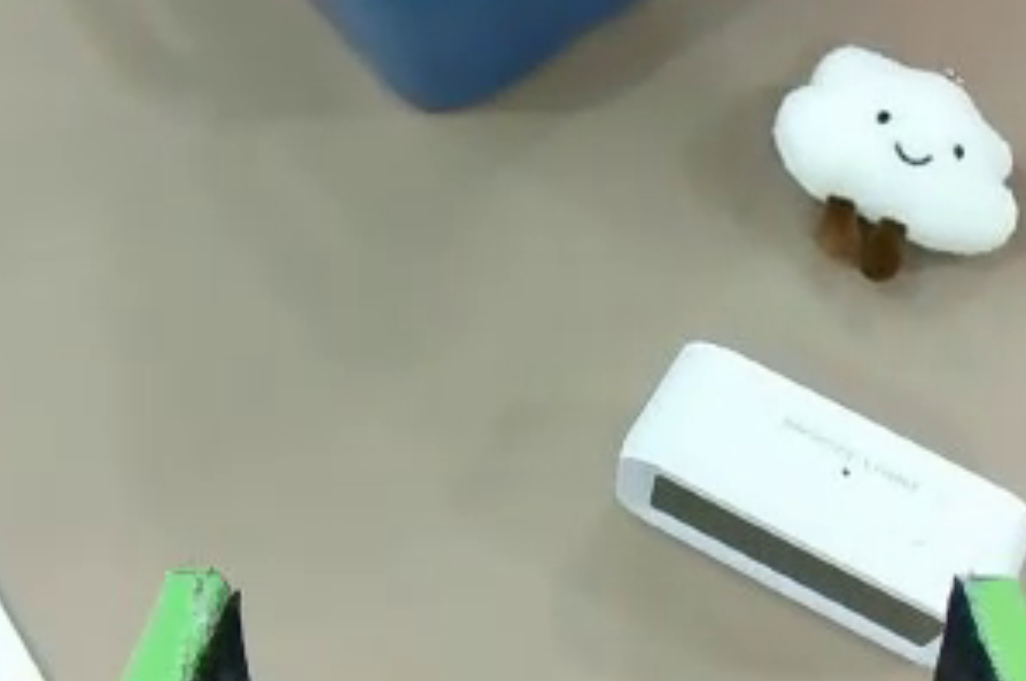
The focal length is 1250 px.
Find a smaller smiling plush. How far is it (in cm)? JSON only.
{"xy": [883, 139], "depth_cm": 46.3}
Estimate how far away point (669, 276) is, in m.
0.493
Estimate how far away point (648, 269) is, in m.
0.494
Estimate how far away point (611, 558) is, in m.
0.447
